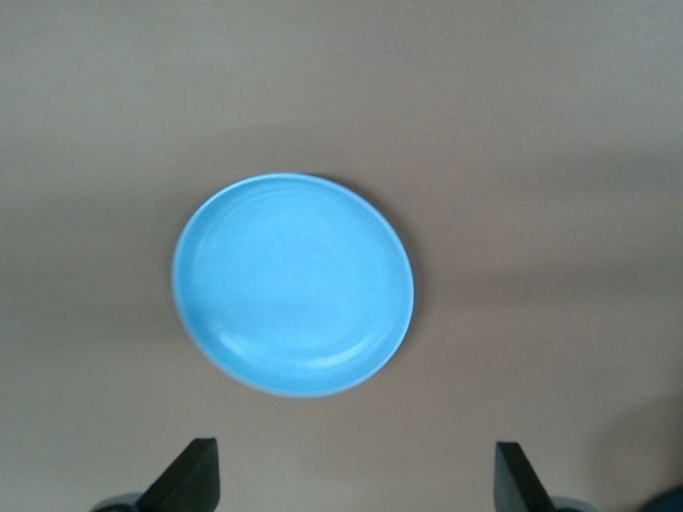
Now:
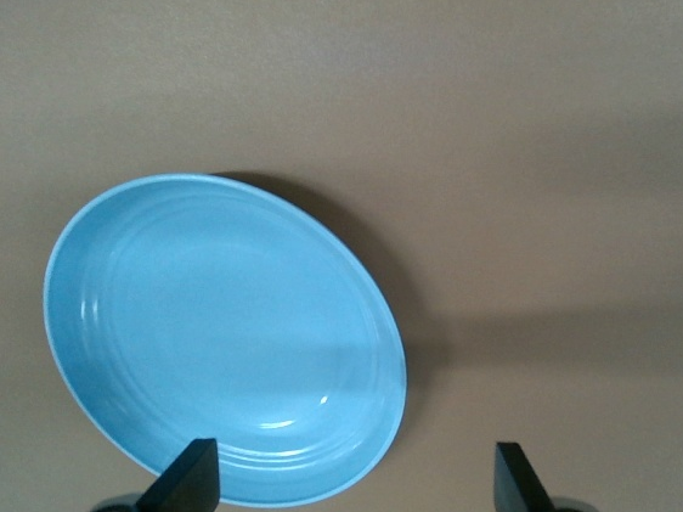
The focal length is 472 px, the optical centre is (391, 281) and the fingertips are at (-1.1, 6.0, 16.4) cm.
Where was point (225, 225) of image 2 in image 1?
[301, 206]
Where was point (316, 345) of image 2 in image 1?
[352, 290]
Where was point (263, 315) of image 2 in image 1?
[319, 268]
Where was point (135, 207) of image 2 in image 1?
[243, 195]
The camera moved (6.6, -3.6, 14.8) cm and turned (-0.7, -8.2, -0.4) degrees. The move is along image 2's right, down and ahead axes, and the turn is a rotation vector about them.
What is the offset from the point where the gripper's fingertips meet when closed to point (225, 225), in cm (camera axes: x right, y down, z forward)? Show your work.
Same point in image 1: (301, 206)
Lens distortion: small
Corrected for the turn = (301, 206) rotated by (0.7, 8.2, 0.4) degrees = (370, 201)
Parallax in x = 370 - 225 = 145 px
Pixels from centre = 370 - 391 = -21 px
Depth = (focal length * move right - pixels from centre * move ahead) / parallax = (472 * 6.6 - (-21) * 14.8) / 145 = (3115.2 - (-310.8)) / 145 = 3426 / 145 = 23.6 cm
Right of the camera = (x - centre x) * depth / focal length = (225 - 391) * 23.6 / 472 = -8.3 cm
Down from the camera = (y - centre y) * depth / focal length = (225 - 281) * 23.6 / 472 = -2.8 cm
From the fingertips = (right, down, depth) - fingertips = (-8.3, -2.8, 23.6) - (-1.1, 6.0, 16.4) = (-7.2, -8.8, 7.2) cm
Between the fingers? no
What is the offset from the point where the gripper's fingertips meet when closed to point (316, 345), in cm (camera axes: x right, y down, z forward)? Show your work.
Same point in image 1: (352, 290)
Lens distortion: small
Corrected for the turn = (352, 290) rotated by (0.7, 8.2, 0.4) degrees = (420, 284)
Parallax in x = 420 - 316 = 104 px
Pixels from centre = 420 - 391 = 29 px
Depth = (focal length * move right - pixels from centre * move ahead) / parallax = (472 * 6.6 - 29 * 14.8) / 104 = (3115.2 - 429.2) / 104 = 2686 / 104 = 25.8 cm
Right of the camera = (x - centre x) * depth / focal length = (316 - 391) * 25.8 / 472 = -4.1 cm
Down from the camera = (y - centre y) * depth / focal length = (345 - 281) * 25.8 / 472 = 3.5 cm
From the fingertips = (right, down, depth) - fingertips = (-4.1, 3.5, 25.8) - (-1.1, 6.0, 16.4) = (-3.0, -2.5, 9.4) cm
Between the fingers? no
